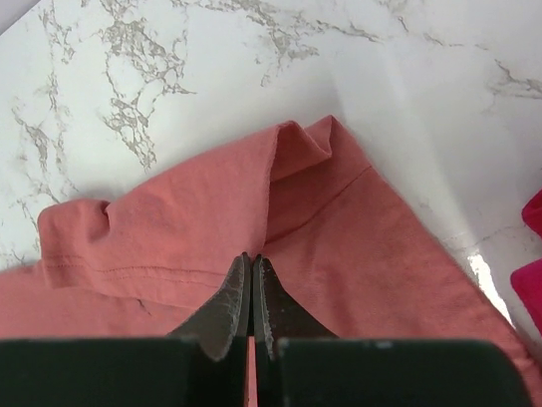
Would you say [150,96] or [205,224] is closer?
[205,224]

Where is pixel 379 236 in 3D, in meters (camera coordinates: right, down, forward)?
(0.052, 0.016, 0.188)

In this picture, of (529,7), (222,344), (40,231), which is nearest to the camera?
(222,344)

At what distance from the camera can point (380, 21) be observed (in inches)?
7.27

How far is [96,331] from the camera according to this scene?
0.251 metres

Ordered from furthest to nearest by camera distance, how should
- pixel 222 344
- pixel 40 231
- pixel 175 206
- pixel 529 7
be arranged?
pixel 40 231, pixel 175 206, pixel 529 7, pixel 222 344

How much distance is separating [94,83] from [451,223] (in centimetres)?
22.4

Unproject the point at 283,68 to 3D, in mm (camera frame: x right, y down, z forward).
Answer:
(6, -70, 202)

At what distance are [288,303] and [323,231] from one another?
10.3cm

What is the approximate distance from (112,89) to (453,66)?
0.632ft

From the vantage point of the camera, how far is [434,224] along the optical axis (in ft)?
0.595

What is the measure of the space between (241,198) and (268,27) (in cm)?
9.2

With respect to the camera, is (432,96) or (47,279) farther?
(47,279)

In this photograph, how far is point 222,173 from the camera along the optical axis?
0.195 m

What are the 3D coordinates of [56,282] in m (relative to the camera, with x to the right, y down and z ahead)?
(-0.138, 0.051, 0.242)

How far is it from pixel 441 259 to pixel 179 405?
16.9 cm

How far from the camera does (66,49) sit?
0.253 metres

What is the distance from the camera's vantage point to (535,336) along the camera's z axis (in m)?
0.169

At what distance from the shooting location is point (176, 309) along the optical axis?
230 mm

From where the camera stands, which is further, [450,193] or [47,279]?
[47,279]

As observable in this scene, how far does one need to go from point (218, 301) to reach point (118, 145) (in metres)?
0.177

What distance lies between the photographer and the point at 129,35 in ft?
0.770

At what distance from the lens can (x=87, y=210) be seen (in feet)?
0.756
